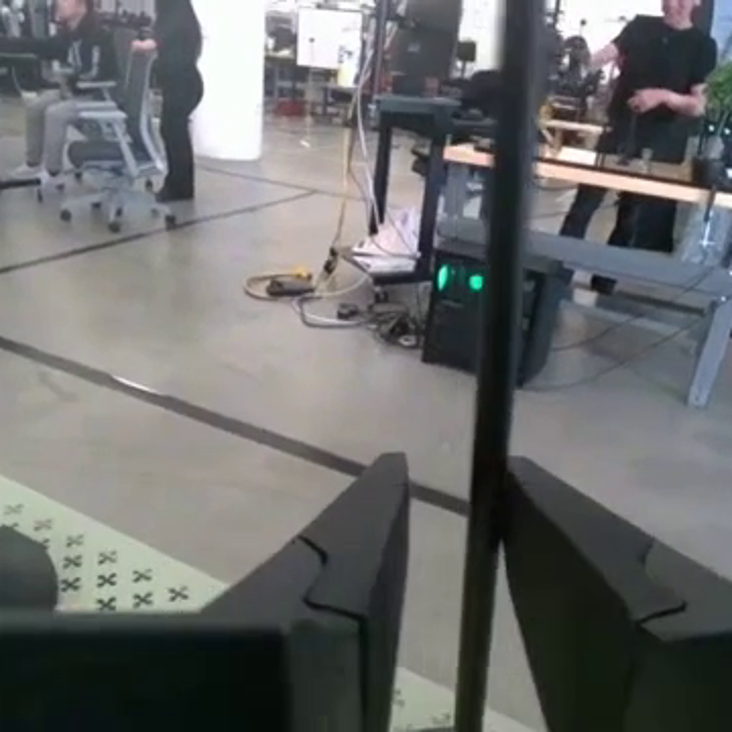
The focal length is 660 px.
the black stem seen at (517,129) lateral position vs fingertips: 0.4 centimeters to the right
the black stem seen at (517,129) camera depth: 7.8 centimeters
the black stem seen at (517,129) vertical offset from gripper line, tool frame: 5.5 centimeters up
